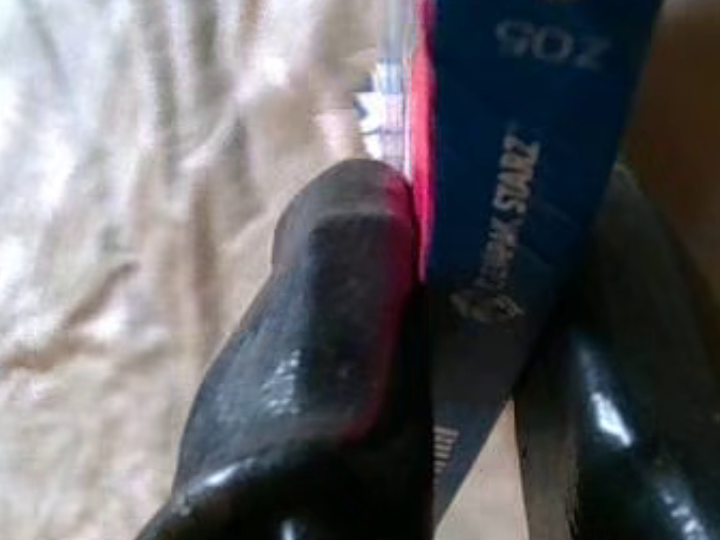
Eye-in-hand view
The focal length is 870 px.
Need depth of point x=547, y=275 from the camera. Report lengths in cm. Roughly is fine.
That's 6 cm.
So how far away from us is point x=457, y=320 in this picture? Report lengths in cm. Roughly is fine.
The camera is 7 cm from point x=457, y=320.
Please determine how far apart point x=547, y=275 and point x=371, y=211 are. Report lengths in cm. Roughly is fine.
Close to 2 cm.
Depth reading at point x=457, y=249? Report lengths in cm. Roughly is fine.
Point x=457, y=249 sits about 6 cm away.
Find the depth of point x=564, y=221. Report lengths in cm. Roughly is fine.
Maybe 6 cm.
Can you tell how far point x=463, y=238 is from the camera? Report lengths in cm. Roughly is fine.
6 cm.
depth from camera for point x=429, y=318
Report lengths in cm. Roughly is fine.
The camera is 7 cm from point x=429, y=318.
